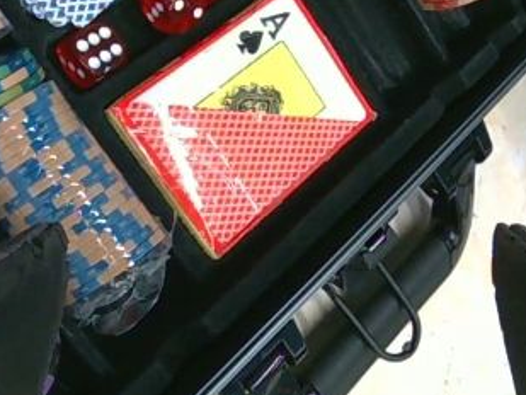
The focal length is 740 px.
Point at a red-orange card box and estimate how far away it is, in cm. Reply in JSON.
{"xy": [242, 135], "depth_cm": 26.9}
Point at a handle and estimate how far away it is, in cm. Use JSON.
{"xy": [378, 310], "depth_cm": 30.2}
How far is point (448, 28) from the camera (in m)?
0.327
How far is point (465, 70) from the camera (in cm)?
31.6
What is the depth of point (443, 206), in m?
0.320
